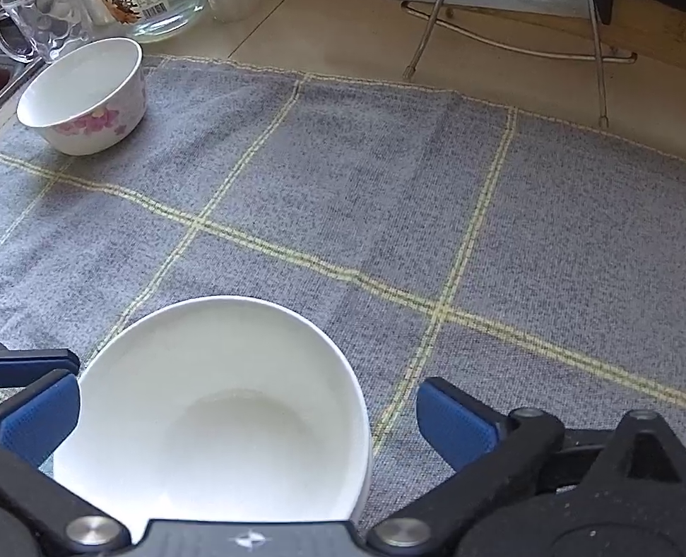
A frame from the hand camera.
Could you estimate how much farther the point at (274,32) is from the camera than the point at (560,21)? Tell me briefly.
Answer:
About 13.9 cm further away.
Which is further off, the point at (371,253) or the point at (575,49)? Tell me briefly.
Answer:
Farther: the point at (575,49)
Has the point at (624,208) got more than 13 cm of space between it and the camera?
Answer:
yes
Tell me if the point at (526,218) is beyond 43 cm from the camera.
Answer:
no
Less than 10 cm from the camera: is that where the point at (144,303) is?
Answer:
no
